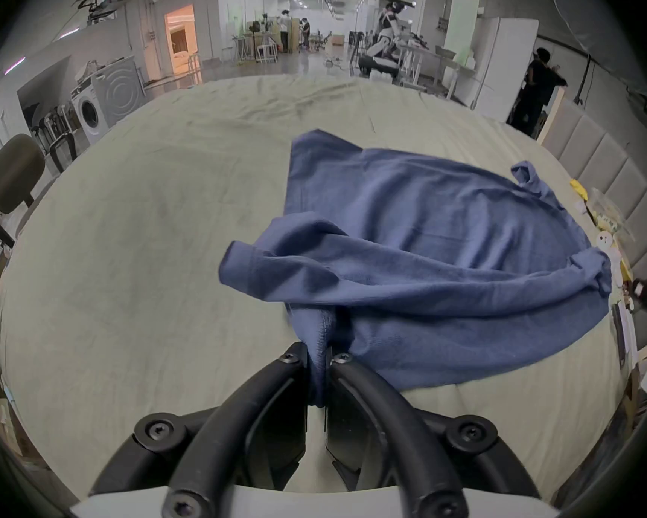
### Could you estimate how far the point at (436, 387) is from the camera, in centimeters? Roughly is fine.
About 12 centimeters.

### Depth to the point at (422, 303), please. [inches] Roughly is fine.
About 5 inches.

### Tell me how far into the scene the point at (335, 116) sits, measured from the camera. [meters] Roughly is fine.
About 0.35 meters.

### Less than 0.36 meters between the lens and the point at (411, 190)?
Yep.

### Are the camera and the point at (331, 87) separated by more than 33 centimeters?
Yep.

